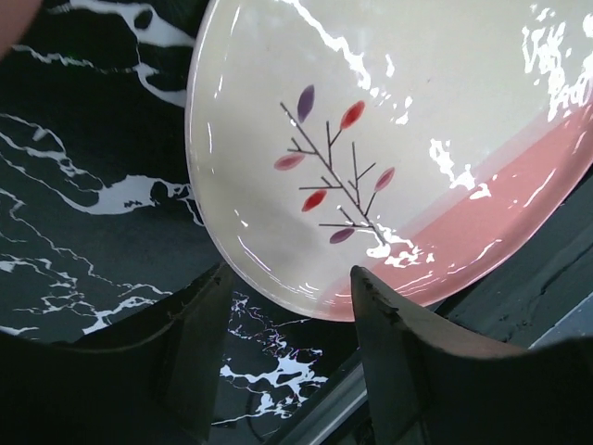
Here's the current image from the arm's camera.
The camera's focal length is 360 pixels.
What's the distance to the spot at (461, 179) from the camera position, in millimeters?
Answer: Depth: 187 mm.
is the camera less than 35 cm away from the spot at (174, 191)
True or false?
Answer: True
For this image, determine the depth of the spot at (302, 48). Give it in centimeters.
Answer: Close to 13.1 cm.
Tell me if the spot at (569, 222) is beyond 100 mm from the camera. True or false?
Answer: True
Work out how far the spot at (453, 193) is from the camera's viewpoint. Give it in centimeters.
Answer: It's roughly 19.0 cm from the lens.
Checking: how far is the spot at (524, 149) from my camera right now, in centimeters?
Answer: The depth is 18.9 cm.
